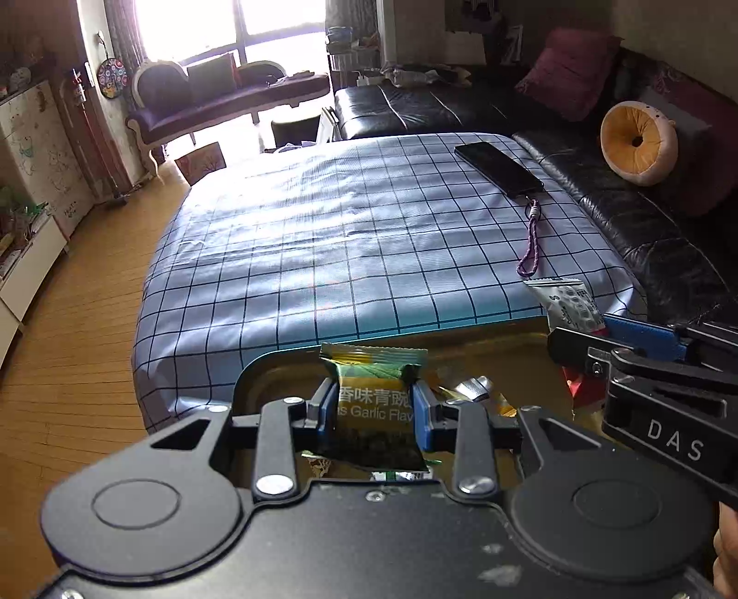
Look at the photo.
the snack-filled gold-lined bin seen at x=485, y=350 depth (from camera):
30.7 cm.
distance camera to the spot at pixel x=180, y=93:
212.0 cm.
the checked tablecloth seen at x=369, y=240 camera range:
42.9 cm.
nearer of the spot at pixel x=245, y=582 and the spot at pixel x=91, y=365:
The spot at pixel x=245, y=582.
